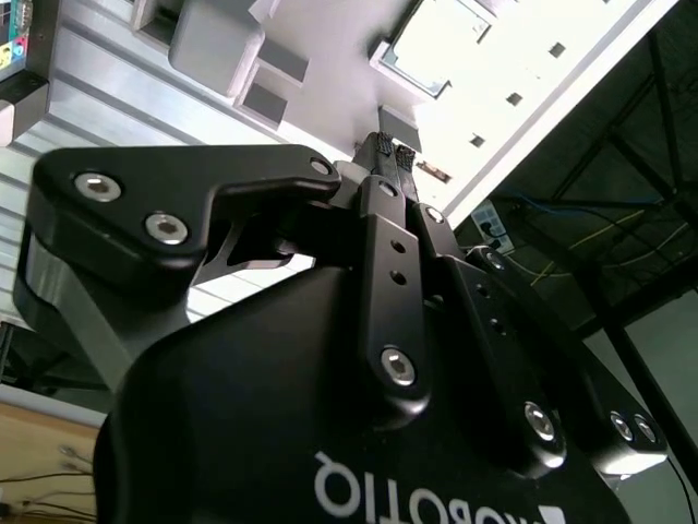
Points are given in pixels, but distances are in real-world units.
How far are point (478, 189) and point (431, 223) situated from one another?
0.254 meters

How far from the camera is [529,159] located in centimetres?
120.4

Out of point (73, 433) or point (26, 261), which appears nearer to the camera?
point (26, 261)

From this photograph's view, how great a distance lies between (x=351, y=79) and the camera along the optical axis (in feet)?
1.002

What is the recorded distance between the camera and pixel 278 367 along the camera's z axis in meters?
0.069

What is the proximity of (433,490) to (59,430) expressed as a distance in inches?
43.81

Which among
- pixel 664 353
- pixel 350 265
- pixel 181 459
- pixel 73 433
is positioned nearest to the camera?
pixel 181 459

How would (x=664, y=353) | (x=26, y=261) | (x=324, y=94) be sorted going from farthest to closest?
(x=664, y=353) > (x=324, y=94) > (x=26, y=261)

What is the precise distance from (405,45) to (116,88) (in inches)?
8.50

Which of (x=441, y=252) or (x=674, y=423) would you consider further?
(x=674, y=423)

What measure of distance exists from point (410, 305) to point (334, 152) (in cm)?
27.8

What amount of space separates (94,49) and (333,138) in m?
0.181

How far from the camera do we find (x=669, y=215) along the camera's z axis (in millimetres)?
1341

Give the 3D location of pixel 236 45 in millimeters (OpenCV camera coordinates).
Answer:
(-41, -81, 161)

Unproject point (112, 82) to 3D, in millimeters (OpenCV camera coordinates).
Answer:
(-174, -133, 319)

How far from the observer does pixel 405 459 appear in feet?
0.223

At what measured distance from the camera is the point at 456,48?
278mm

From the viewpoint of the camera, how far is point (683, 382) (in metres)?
1.114

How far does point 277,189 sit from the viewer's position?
105 mm

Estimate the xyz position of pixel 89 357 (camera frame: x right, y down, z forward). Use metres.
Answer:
(-0.045, 0.017, 0.074)

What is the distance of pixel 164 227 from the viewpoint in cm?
7.5

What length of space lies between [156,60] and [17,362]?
207.5 cm

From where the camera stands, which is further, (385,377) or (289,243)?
(289,243)
